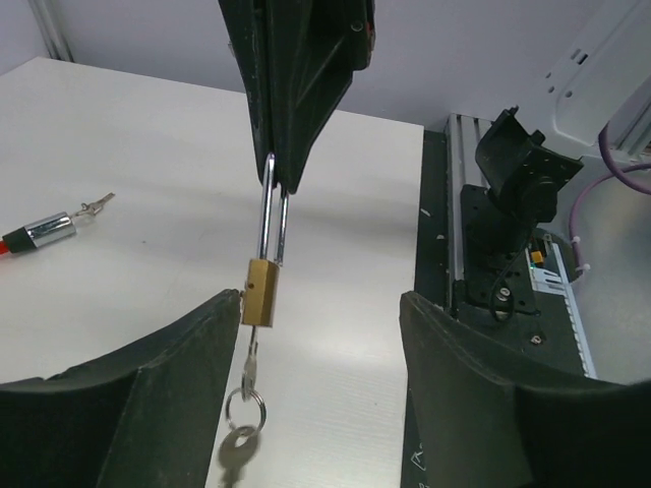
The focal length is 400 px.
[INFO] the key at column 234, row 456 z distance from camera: 29 cm
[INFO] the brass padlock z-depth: 15 cm
